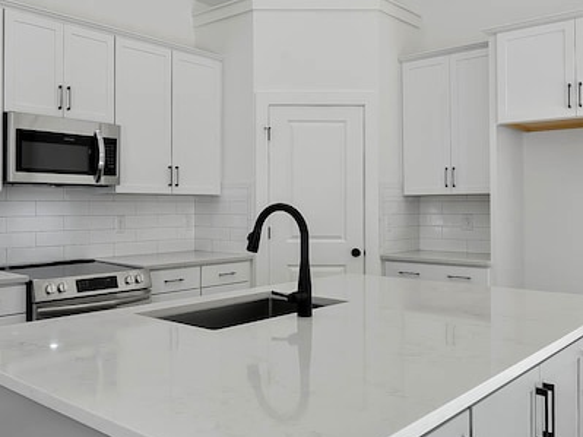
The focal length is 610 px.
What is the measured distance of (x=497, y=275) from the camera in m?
4.35

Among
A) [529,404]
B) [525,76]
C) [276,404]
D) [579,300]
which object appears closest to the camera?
[276,404]

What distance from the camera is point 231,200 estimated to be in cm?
483

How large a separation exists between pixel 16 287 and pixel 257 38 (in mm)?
2624

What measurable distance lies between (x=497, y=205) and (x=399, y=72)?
53.3 inches

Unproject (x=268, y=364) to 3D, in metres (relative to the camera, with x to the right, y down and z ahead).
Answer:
(-0.05, 0.33, 1.40)

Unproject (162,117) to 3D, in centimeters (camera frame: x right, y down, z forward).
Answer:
(-94, -73, 437)

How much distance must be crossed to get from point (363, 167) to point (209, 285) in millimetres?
1485

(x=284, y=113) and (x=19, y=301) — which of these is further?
(x=284, y=113)

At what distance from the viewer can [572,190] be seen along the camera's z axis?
4564mm

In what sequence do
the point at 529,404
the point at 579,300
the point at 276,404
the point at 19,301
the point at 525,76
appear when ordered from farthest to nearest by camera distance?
the point at 525,76 > the point at 19,301 > the point at 579,300 > the point at 529,404 > the point at 276,404

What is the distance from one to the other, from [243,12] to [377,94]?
1224mm

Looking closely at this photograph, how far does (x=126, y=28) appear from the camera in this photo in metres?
4.50

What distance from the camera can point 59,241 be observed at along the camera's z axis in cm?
400

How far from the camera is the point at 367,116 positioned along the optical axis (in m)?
4.74

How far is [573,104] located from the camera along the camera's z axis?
3963 mm

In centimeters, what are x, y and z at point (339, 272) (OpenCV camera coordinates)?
(36, 40, 468)

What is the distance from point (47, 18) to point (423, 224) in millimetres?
3315

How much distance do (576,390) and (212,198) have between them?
3357 mm

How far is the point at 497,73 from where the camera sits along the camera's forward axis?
13.9 ft

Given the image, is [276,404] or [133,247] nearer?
[276,404]

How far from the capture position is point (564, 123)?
4.28 meters

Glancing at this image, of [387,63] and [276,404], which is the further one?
[387,63]
